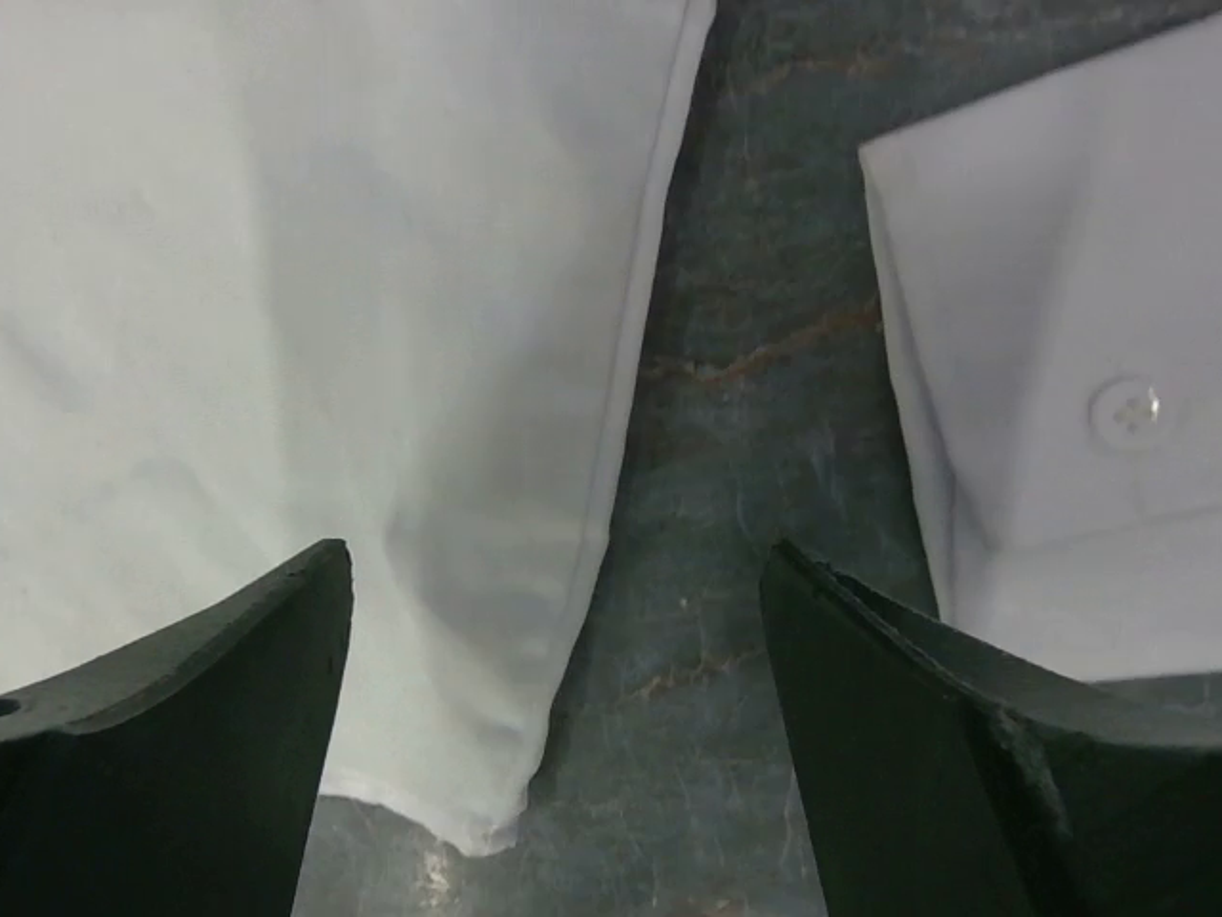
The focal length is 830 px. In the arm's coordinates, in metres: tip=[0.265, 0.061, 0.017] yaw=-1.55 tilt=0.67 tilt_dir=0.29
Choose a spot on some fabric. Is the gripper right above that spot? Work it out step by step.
Fabric: pixel (1127, 211)
Spot straight below the gripper: (568, 535)
Offset right in the image ~ 0.088 m
Offset up in the image ~ 0.058 m
Image right, in the arm's axes = (cos(yaw), sin(yaw)) = (cos(-1.55), sin(-1.55)) = (0.021, -1.000)
Image up, in the arm's axes = (-sin(yaw), cos(yaw)) = (1.000, 0.021)
Move = offset right * image right + offset up * image up = 0.088 * (0.021, -1.000) + 0.058 * (1.000, 0.021) = (0.060, -0.087) m
New position = tip + move = (0.265, 0.061) + (0.060, -0.087) = (0.325, -0.026) m
Distance to move = sqrt(0.060**2 + (-0.087)**2) = 0.106 m
Lined up (within 0.02 m)? 0.106 >= 0.02, so no
